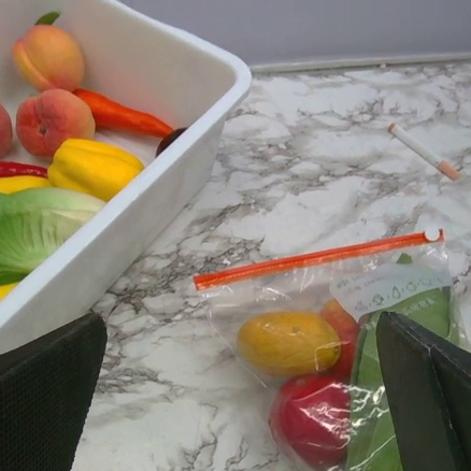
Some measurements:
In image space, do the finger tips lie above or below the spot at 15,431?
above
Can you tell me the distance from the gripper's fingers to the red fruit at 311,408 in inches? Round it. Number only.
9
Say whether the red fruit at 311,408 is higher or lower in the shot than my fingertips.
lower
